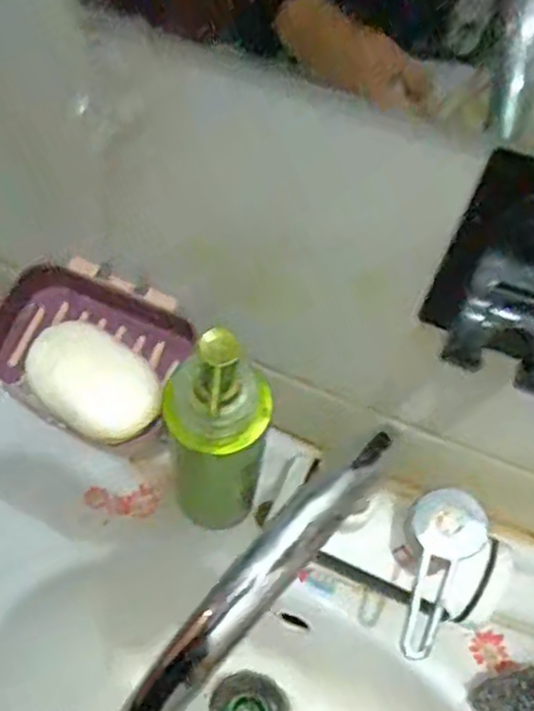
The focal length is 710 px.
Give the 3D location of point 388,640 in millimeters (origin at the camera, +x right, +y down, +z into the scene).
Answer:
(90, 214, 511)

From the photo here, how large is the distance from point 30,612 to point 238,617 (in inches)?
12.99

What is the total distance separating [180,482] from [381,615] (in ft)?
0.603

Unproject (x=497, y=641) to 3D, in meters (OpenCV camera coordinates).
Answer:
(0.169, 0.214, 0.515)

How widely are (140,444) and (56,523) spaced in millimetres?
92

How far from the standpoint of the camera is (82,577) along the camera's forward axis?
0.521 metres

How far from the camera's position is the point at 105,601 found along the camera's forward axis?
522 mm

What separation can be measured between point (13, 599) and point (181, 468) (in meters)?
0.165

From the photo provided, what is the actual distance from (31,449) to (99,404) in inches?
5.88

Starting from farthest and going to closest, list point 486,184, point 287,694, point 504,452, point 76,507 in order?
point 287,694 > point 76,507 > point 504,452 > point 486,184

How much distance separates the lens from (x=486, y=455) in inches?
18.89

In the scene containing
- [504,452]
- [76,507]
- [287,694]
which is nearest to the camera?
[504,452]

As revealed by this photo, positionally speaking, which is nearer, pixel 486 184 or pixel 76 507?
pixel 486 184

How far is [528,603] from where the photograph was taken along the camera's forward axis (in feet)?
1.714

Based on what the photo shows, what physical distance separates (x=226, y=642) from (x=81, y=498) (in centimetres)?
32.6

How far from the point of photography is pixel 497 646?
0.513 meters

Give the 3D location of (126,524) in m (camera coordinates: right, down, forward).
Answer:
(-0.111, 0.136, 0.538)

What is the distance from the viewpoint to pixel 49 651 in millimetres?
509

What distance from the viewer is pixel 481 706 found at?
0.475 m

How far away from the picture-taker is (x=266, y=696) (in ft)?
1.960

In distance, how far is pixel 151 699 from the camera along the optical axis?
25.1 cm
